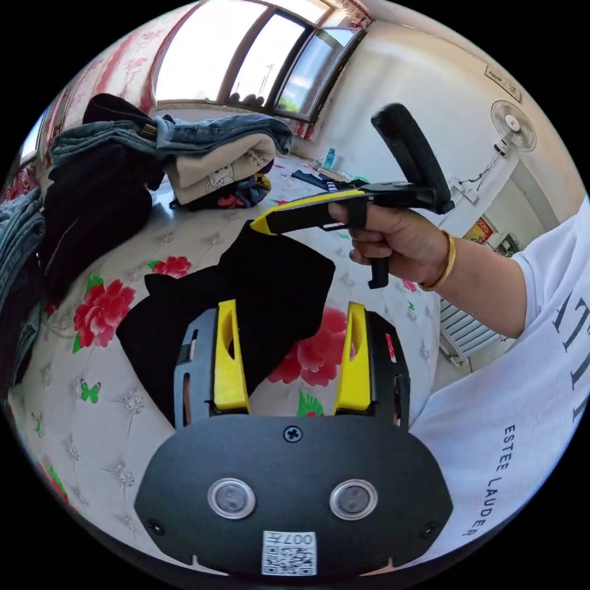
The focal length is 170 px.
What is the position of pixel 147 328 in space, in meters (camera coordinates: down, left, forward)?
(0.048, 0.249, 0.224)

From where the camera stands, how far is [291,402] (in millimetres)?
253

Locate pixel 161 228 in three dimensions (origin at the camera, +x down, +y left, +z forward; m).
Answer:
(-0.202, 0.383, 0.380)

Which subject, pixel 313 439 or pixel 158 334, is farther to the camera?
pixel 158 334

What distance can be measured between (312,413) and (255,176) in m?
0.672

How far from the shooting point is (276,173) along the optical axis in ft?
3.231

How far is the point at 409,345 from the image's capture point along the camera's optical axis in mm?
423

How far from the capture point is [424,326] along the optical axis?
507 millimetres

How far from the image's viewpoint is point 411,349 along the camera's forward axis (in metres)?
0.416

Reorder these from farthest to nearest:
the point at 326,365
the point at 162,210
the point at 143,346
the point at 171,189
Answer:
the point at 171,189, the point at 162,210, the point at 326,365, the point at 143,346

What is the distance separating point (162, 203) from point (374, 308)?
0.787 meters

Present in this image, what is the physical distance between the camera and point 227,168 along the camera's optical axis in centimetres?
38.6

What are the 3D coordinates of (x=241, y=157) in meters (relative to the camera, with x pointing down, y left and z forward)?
(-0.406, 0.158, 0.381)

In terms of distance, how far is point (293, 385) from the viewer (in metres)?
0.270

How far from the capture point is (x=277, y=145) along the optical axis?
395mm

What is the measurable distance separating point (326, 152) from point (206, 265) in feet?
7.738

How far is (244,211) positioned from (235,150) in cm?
22.2

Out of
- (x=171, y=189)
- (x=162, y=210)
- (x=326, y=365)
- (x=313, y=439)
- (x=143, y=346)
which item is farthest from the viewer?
(x=171, y=189)

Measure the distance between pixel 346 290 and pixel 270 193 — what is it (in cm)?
59.6

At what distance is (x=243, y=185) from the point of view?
0.490 metres

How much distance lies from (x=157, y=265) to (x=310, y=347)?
38.1 centimetres

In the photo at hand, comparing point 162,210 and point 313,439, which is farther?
point 162,210

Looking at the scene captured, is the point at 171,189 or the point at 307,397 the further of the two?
the point at 171,189
